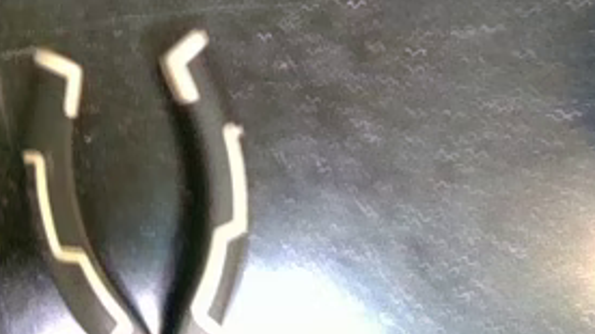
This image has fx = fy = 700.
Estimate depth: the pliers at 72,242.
It's 17.9cm away.
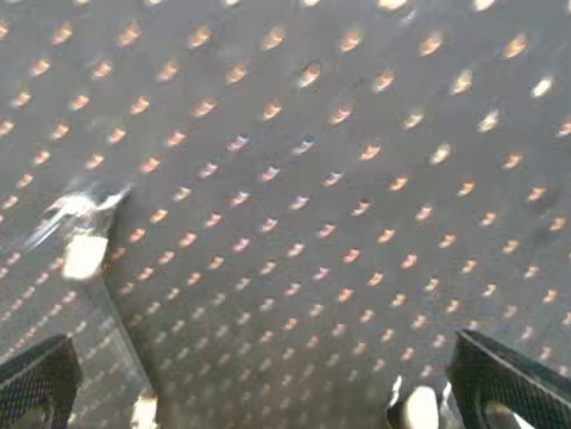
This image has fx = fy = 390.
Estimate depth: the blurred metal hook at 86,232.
It's 17.6cm away.
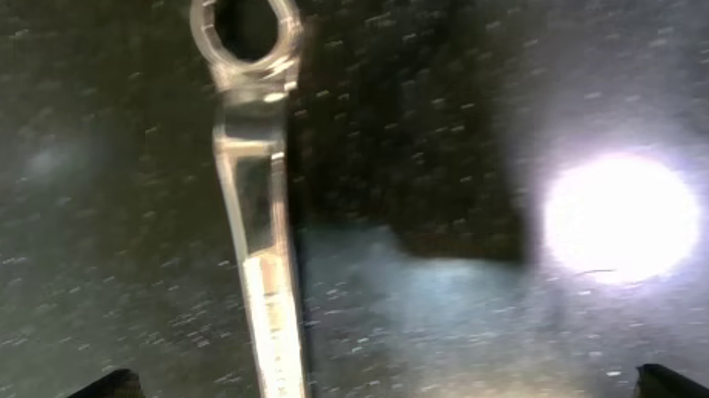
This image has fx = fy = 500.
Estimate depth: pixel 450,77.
It's 11.6cm away.
